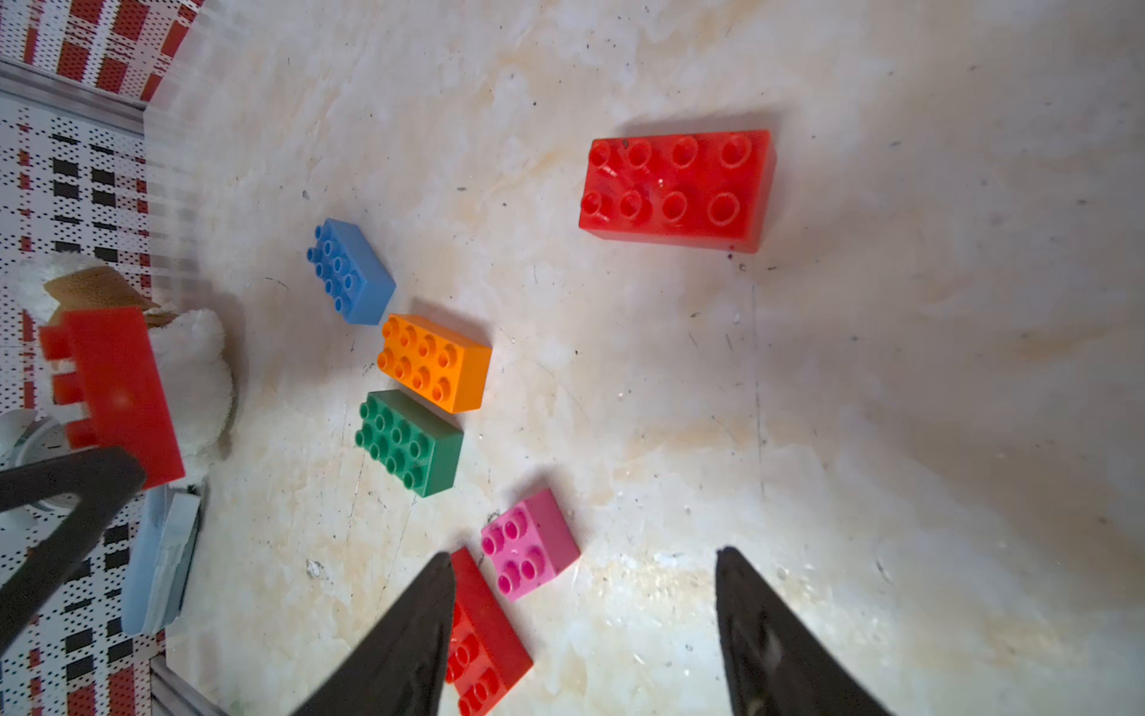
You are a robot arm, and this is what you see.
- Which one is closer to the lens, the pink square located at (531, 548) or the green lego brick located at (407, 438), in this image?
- The pink square
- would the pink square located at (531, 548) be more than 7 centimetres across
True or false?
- False
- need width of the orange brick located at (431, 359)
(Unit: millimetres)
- Roughly 34 millimetres
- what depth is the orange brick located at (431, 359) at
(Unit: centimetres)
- Roughly 20.7 centimetres
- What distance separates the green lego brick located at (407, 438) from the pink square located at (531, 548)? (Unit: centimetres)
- Roughly 9.1 centimetres
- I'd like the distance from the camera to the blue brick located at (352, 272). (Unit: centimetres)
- Roughly 24.3 centimetres
